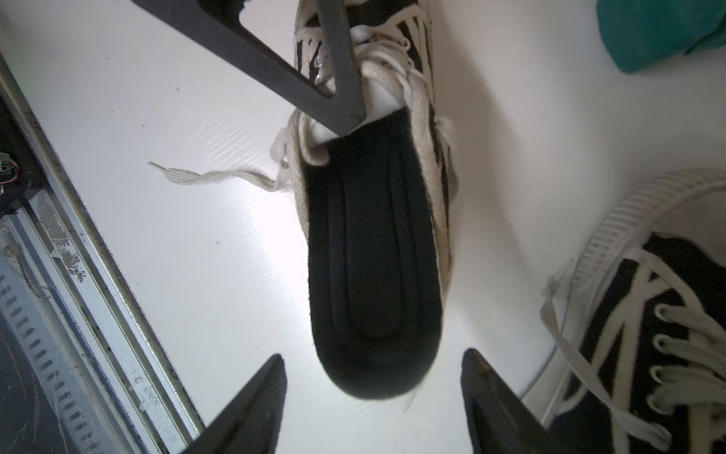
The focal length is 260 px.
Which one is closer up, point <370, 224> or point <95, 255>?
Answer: Point <370, 224>.
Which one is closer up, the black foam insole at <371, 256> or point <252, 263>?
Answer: The black foam insole at <371, 256>.
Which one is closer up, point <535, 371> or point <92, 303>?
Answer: Point <535, 371>.
